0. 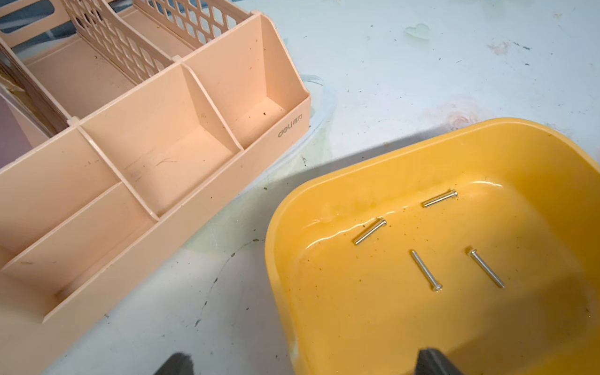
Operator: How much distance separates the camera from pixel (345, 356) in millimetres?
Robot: 221 mm
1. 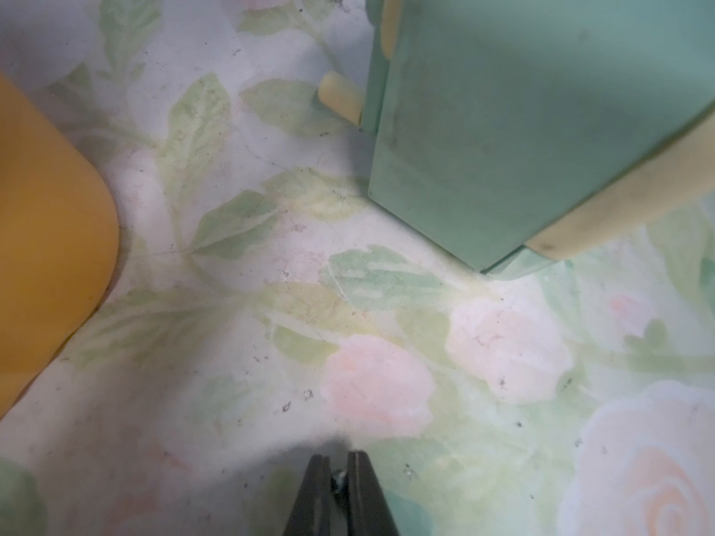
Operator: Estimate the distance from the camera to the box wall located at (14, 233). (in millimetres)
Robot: 72 mm
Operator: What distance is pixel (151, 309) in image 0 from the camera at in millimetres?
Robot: 242 mm
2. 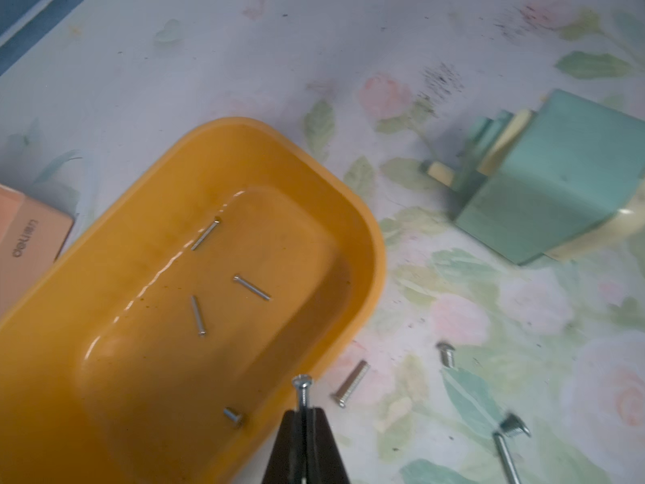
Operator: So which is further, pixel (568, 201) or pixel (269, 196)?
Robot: pixel (269, 196)
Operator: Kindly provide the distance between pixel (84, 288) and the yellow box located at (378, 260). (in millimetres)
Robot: 216 mm
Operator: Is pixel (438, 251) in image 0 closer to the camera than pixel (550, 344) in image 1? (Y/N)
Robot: N
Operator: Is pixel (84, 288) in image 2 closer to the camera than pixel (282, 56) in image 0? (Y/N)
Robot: Y
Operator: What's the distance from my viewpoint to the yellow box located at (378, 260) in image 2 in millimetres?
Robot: 145 mm
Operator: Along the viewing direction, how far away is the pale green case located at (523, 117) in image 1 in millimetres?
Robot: 60 mm
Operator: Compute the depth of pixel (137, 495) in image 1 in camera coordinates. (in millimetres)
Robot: 89 mm
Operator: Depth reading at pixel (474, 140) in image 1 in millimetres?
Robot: 70 mm
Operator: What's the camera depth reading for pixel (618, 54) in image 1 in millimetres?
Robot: 48 mm
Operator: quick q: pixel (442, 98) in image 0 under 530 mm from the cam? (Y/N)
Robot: Y
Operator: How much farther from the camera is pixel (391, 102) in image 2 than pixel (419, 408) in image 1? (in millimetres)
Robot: 149 mm
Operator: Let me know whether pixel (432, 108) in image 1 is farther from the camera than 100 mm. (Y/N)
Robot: N
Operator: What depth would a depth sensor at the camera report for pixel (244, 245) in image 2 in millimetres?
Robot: 219 mm
